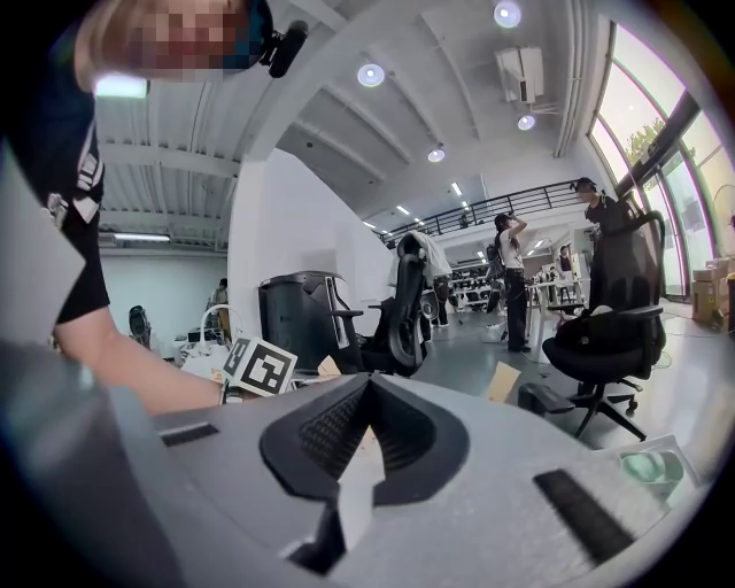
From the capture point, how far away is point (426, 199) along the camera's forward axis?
6430mm

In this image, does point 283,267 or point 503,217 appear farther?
point 283,267

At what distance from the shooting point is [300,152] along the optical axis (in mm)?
4447

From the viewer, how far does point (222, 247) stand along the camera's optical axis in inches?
131.27

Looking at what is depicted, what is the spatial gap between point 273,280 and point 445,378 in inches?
66.93

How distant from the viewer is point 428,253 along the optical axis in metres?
0.965

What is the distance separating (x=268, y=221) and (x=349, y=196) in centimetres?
591.4

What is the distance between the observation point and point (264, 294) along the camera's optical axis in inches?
54.59

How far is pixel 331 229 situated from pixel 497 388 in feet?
11.082

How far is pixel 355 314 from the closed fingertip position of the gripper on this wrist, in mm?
849

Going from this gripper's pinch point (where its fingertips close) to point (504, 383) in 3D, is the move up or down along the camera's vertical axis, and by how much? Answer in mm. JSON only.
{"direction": "down", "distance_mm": 91}

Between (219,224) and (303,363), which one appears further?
(219,224)

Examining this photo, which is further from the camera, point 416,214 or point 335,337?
point 416,214

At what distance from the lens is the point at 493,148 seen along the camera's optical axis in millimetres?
3884

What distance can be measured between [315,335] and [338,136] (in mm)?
6013

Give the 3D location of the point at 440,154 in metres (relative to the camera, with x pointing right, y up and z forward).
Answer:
(2.007, 3.869, 4.033)

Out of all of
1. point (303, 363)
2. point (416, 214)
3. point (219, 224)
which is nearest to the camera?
point (303, 363)

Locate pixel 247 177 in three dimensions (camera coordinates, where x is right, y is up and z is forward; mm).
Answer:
(-1192, 1082, 1294)

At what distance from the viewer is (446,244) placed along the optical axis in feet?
16.939

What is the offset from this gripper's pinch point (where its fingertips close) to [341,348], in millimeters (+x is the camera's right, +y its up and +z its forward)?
(-227, -431, 1243)

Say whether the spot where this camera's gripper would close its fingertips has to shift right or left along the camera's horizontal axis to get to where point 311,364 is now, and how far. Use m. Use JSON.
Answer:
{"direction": "left", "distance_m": 0.426}

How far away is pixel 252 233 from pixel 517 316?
9.495ft

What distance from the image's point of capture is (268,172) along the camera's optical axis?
2259 mm

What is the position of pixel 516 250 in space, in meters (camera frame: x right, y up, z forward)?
(1.636, 0.428, 1.583)

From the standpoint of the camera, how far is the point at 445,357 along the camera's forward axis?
195.4cm

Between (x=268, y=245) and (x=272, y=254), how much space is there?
5.77 inches

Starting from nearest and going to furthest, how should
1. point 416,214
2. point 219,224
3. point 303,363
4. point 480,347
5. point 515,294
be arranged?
point 303,363, point 515,294, point 480,347, point 219,224, point 416,214
